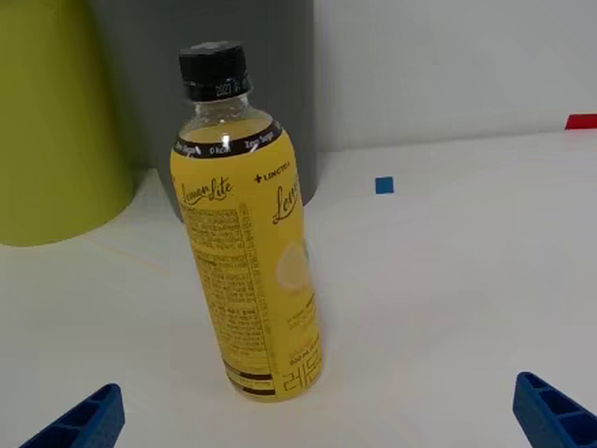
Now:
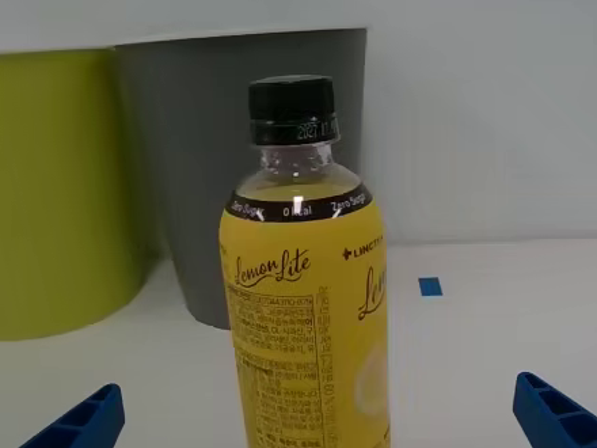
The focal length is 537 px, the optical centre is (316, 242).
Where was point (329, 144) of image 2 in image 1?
[244, 96]
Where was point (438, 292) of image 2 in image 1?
[391, 189]
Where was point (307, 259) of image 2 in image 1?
[229, 184]
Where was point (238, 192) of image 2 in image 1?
[180, 134]
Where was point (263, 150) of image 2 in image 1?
[195, 103]
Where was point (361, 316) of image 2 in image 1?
[275, 222]
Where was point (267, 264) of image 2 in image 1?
[202, 188]
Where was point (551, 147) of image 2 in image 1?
[501, 49]
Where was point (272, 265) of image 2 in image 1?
[205, 189]
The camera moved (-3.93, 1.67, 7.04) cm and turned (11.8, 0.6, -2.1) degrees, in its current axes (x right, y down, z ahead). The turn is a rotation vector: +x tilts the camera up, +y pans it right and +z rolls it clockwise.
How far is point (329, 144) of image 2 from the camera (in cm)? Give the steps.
In image 1: (244, 96)
Lens distortion: small
With the camera's turn undone = (244, 96) rotated by (-11.8, -0.6, 2.1) degrees = (244, 207)
Disparity in x = 244 − 329 = -85 px
Pixels from centre = 244 − 316 = -72 px
Depth = (focal length × move right − pixels from centre × move ahead) / disparity = (537 × (-3.93) − (-72) × 7.04) / (-85) = (-2110.41 − (-506.88)) / (-85) = -1603.53 / (-85) = 18.9 cm
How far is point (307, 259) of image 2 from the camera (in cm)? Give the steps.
In image 1: (229, 184)
Lens distortion: small
With the camera's turn undone = (229, 184) rotated by (-11.8, -0.6, 2.1) degrees = (223, 292)
Disparity in x = 223 − 307 = -84 px
Pixels from centre = 223 − 316 = -93 px
Depth = (focal length × move right − pixels from centre × move ahead) / disparity = (537 × (-3.93) − (-93) × 7.04) / (-84) = (-2110.41 − (-654.72)) / (-84) = -1455.69 / (-84) = 17.3 cm
